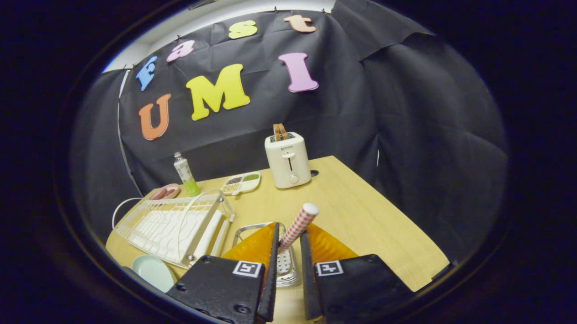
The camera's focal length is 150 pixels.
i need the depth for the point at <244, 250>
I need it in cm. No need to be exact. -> 8 centimetres or so.
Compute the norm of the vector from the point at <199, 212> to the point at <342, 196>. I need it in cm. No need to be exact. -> Around 45 centimetres.
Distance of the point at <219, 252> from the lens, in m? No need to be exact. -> Looks like 0.23 metres.
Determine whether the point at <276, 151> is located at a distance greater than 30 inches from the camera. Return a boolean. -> False
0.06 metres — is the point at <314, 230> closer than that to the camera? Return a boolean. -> False
